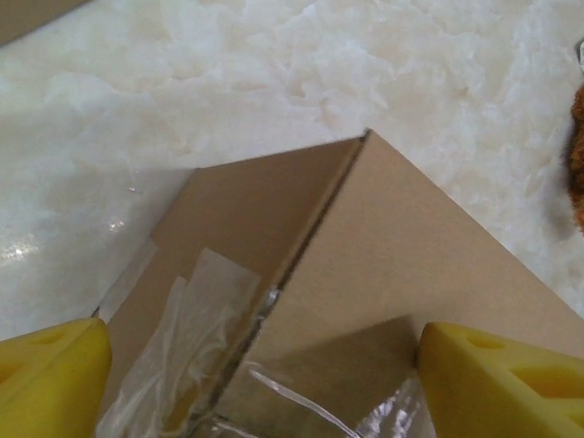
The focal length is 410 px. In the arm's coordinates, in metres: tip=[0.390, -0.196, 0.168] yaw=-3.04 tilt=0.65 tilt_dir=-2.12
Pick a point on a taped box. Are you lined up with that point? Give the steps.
Taped box: pixel (299, 268)
Spot straight below the gripper: (265, 342)
Error right in the image ≈ 0.003 m
Error up in the image ≈ 0.018 m
Image right, in the arm's axes = (cos(yaw), sin(yaw)) = (cos(-3.04), sin(-3.04)) = (-0.995, -0.101)
Image up, in the arm's axes = (-sin(yaw), cos(yaw)) = (0.101, -0.995)
Move = error right × image right + error up × image up = 0.003 × (-0.995, -0.101) + 0.018 × (0.101, -0.995) = (-0.001, -0.018) m
Target = tip + move = (0.390, -0.196) + (-0.001, -0.018) = (0.389, -0.214) m
Length of the move = √((-0.001)² + (-0.018)²) = 0.018 m
Lined up (within 0.02 m)? 0.018 < 0.02, so yes
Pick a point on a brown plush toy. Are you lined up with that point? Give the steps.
Brown plush toy: pixel (583, 159)
Spot straight below the gripper: (265, 342)
Error right in the image ≈ 0.372 m
Error up in the image ≈ 0.082 m
Image right, in the arm's axes = (cos(yaw), sin(yaw)) = (cos(-3.04), sin(-3.04)) = (-0.995, -0.101)
Image up, in the arm's axes = (-sin(yaw), cos(yaw)) = (0.101, -0.995)
Move = error right × image right + error up × image up = 0.372 × (-0.995, -0.101) + 0.082 × (0.101, -0.995) = (-0.362, -0.119) m
Target = tip + move = (0.390, -0.196) + (-0.362, -0.119) = (0.028, -0.315) m
Length of the move = √((-0.362)² + (-0.119)²) = 0.381 m
Lined up (within 0.02 m)? 0.381 ≥ 0.02, so no
